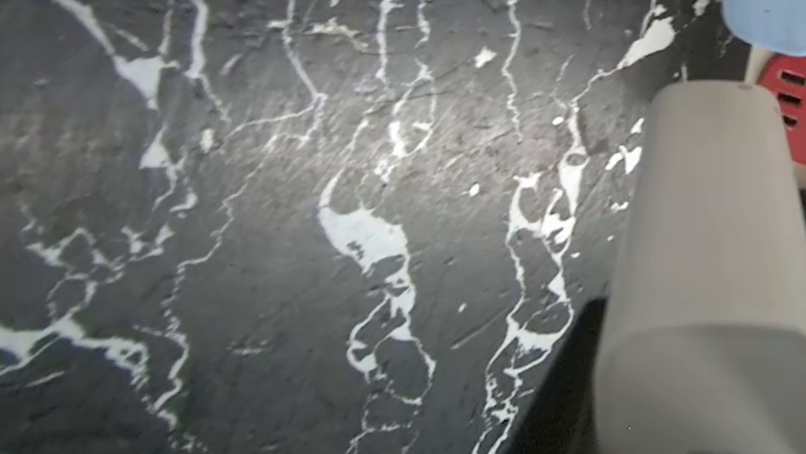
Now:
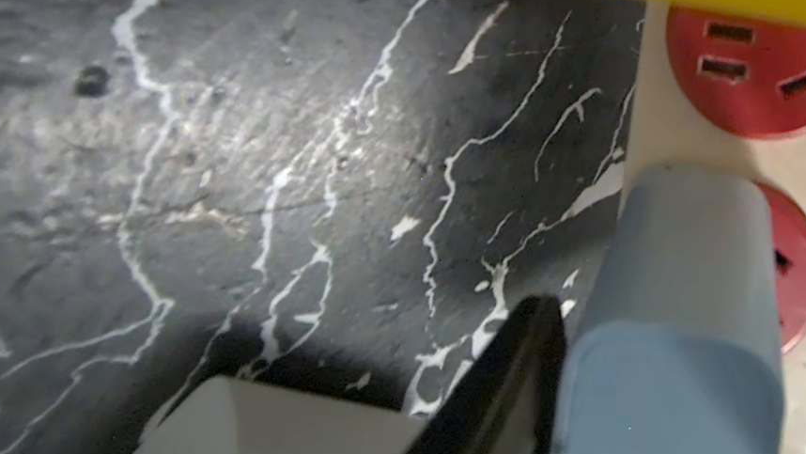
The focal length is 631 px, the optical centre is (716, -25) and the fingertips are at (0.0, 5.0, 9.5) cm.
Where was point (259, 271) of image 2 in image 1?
[381, 80]
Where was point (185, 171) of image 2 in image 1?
out of view
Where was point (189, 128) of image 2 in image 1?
out of view
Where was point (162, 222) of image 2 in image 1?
[310, 31]
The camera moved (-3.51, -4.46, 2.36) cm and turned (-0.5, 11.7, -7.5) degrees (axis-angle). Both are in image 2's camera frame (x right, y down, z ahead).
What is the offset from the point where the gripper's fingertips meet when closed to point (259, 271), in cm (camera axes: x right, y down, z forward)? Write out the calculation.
In image 1: (381, 80)
Lens distortion: small
Corrected for the turn = (381, 80) rotated by (0.5, -11.7, 7.5) degrees = (181, 29)
Shift in y = 29 - 271 = -242 px
Pixels from centre = 29 - (-25) = 54 px
Depth = (focal length × move down - pixels from centre × move ahead) / shift = (631 × (-4.46) - 54 × 2.36) / (-242) = (-2814.26 - 127.44) / (-242) = -2941.7 / (-242) = 12.2 cm
Right of the camera ≈ -8.9 cm
Down from the camera ≈ 5.3 cm
From the fingertips = (right, down, depth) - fingertips = (-8.9, 5.3, 12.2) - (0.0, 5.0, 9.5) = (-8.9, 0.3, 2.7) cm
Between the fingers? no
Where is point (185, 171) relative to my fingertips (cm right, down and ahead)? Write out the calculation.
In image 1: out of view, so can't triangulate
Estimated depth ≈ 11.1 cm
Right of the camera ≈ -9.4 cm
Down from the camera ≈ 3.2 cm
From the fingertips = (right, down, depth) - fingertips = (-9.4, 3.2, 11.1) - (0.0, 5.0, 9.5) = (-9.4, -1.8, 1.6) cm
Between the fingers? no
